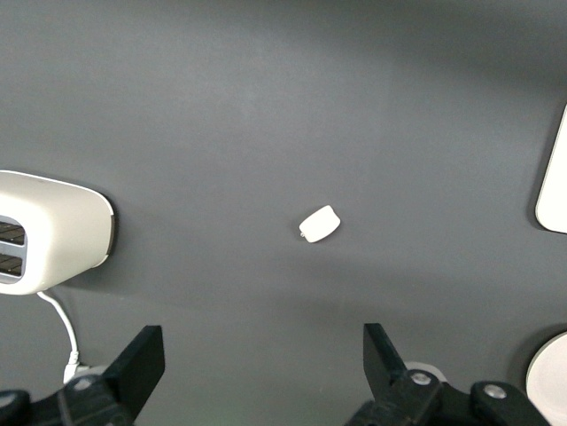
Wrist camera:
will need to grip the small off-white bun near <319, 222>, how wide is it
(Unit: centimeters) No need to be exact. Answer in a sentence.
Measured across, the small off-white bun near <319, 222> comes to 4cm.

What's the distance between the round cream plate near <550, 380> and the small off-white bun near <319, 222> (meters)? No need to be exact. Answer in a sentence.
Measured in 3D, the distance from the round cream plate near <550, 380> to the small off-white bun near <319, 222> is 0.49m.

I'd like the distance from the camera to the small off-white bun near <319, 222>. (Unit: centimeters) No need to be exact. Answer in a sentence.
In this image, the depth of the small off-white bun near <319, 222> is roughly 56cm.

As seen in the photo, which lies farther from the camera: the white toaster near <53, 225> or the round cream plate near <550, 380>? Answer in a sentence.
Of the white toaster near <53, 225> and the round cream plate near <550, 380>, the more remote from the camera is the round cream plate.

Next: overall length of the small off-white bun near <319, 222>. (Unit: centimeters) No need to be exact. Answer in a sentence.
Physically, the small off-white bun near <319, 222> is about 7cm in length.

